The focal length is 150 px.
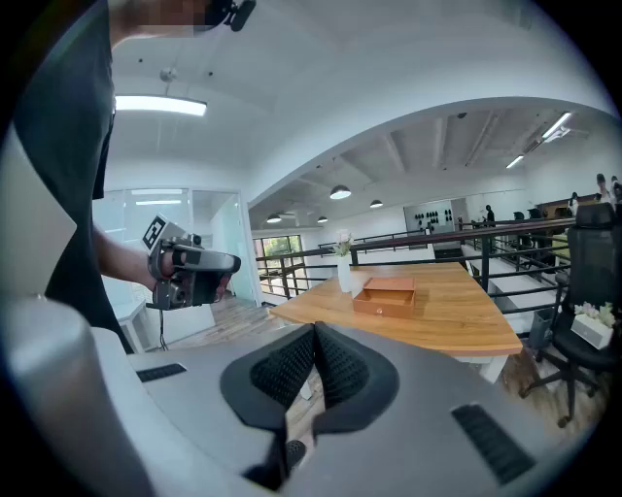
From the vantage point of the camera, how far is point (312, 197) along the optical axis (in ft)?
19.24

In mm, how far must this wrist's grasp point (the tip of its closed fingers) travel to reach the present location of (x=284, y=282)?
2742

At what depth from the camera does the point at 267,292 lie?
3.34 m

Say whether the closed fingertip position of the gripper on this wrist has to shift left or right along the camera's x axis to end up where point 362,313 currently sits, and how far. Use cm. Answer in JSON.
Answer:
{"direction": "right", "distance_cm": 22.5}

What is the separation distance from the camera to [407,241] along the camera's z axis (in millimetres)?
1246

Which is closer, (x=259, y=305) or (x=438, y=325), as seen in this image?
(x=438, y=325)

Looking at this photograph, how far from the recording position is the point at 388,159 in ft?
13.50

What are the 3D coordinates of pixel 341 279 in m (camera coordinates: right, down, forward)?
(0.173, 0.169, 0.872)

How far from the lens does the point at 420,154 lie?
372.7 centimetres

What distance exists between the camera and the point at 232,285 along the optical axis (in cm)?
370.9

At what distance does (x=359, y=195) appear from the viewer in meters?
5.96

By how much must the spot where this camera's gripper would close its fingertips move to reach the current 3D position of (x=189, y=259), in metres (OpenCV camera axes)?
(-0.166, -0.041, 0.064)

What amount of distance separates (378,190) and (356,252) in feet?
17.04

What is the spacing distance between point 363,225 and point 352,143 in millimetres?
5217

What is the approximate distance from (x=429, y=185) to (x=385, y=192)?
1813 millimetres

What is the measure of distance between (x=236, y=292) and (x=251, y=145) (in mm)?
3585

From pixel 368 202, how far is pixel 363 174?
4.495 ft

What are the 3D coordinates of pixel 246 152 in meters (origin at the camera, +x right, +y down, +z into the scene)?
(-1.482, -2.197, 2.755)

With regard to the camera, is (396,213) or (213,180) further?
(396,213)

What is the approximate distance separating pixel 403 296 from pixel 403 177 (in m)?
6.41

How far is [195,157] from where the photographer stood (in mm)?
2124

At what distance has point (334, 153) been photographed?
5.728 feet

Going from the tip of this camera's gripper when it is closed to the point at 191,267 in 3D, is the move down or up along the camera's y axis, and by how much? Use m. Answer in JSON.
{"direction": "up", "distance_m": 0.030}

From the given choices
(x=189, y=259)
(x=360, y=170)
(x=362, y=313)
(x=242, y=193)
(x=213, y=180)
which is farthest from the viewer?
(x=360, y=170)

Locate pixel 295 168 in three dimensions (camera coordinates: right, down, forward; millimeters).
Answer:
(-255, -1247, 2028)

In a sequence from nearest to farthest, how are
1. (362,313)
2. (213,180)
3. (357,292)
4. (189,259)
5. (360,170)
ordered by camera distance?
(189,259), (362,313), (357,292), (213,180), (360,170)

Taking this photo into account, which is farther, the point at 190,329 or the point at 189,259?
the point at 190,329
